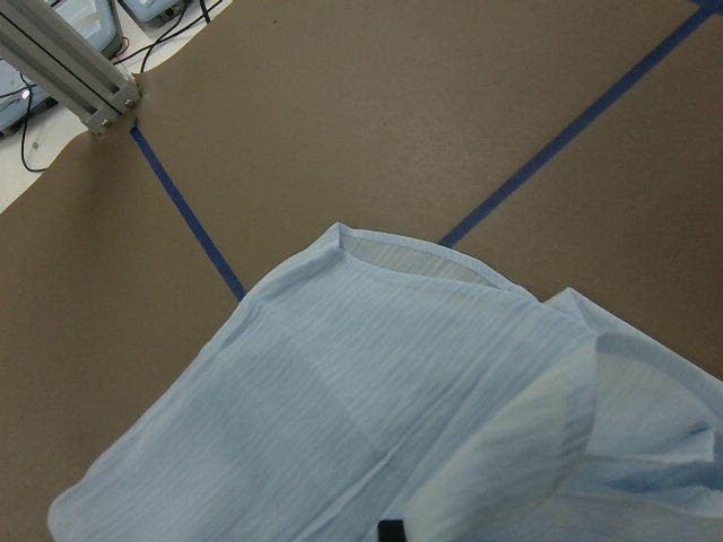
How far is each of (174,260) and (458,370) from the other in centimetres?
27.3

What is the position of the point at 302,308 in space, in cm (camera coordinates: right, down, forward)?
(-4.5, 2.9, 38.5)

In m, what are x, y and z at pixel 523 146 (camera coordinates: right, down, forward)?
(0.116, -0.089, 0.376)

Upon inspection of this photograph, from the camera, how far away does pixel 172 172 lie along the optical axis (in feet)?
1.66

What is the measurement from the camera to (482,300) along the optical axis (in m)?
0.34

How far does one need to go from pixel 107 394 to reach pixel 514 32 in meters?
0.44

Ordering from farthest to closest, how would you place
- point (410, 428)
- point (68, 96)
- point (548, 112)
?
point (68, 96) > point (548, 112) > point (410, 428)

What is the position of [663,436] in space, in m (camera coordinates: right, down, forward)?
(0.159, 0.088, 0.275)

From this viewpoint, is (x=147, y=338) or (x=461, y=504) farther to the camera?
(x=147, y=338)

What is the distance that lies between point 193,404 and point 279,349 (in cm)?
7.8

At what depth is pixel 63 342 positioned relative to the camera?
1.547 feet

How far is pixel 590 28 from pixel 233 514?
1.419ft

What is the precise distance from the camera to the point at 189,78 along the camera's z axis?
1.819 feet

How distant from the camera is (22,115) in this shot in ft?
2.70

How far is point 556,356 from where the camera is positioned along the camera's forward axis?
0.31 m

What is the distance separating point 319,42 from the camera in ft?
1.65

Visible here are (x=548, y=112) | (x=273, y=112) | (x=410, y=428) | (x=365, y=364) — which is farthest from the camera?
(x=273, y=112)

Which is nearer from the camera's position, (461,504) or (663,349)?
(461,504)

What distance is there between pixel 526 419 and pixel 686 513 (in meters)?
0.10

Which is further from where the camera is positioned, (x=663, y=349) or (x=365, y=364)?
(x=365, y=364)

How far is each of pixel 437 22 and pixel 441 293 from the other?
0.26m

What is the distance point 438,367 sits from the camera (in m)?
0.33

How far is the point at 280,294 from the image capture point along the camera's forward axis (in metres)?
0.40
